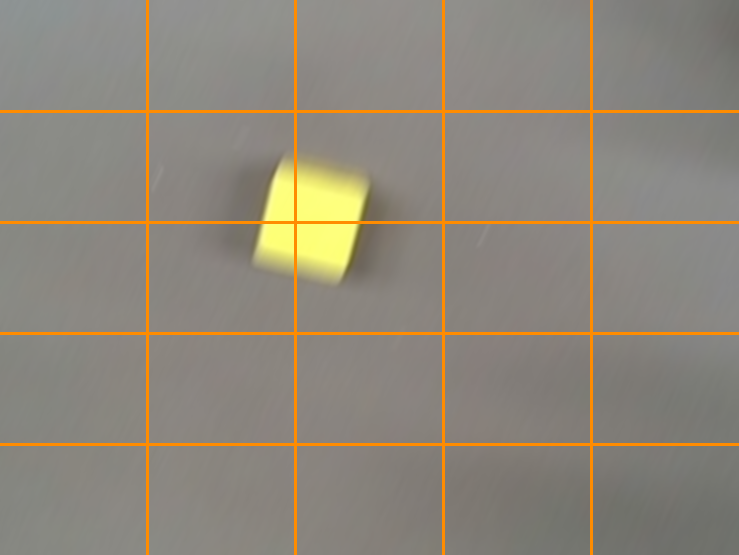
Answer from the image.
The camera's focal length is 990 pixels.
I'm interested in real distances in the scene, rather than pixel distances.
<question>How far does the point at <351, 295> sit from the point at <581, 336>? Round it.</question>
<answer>approx. 14 cm</answer>
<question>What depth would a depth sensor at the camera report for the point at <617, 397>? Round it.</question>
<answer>approx. 61 cm</answer>
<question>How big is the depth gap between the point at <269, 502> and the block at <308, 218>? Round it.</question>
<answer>approx. 9 cm</answer>
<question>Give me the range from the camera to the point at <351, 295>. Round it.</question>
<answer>approx. 59 cm</answer>
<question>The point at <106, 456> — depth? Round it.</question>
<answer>approx. 61 cm</answer>
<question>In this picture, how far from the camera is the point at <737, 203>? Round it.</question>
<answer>approx. 58 cm</answer>
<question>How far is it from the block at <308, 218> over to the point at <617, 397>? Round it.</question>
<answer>approx. 23 cm</answer>
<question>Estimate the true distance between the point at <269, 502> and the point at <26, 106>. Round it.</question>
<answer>approx. 28 cm</answer>
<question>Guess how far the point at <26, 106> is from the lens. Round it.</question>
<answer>approx. 56 cm</answer>
